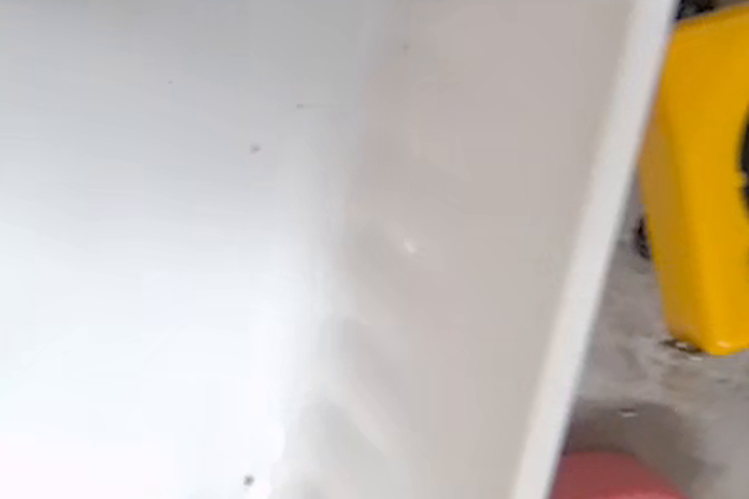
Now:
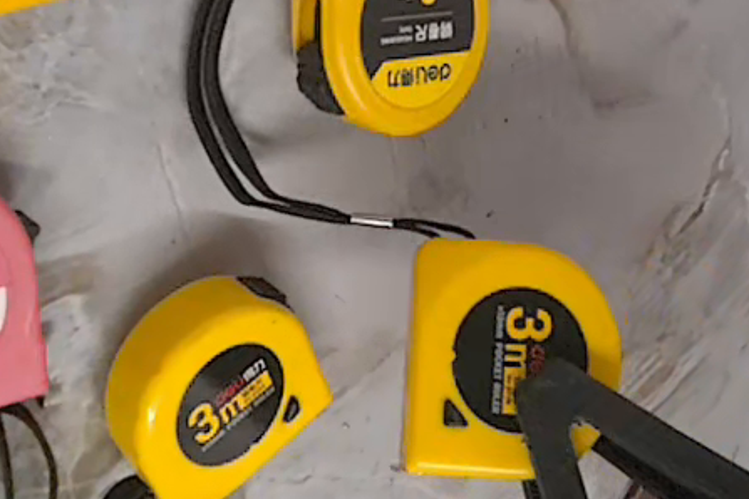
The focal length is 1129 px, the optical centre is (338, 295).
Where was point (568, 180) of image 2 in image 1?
out of view
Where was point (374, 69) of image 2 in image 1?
out of view
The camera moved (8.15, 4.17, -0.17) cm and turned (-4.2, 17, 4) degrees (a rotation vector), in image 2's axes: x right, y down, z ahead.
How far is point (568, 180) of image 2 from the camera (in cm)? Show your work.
Match in image 1: out of view, so can't triangulate
Estimated depth ≈ 39.6 cm
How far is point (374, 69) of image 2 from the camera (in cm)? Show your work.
Match in image 1: out of view, so can't triangulate
Estimated depth ≈ 29.0 cm
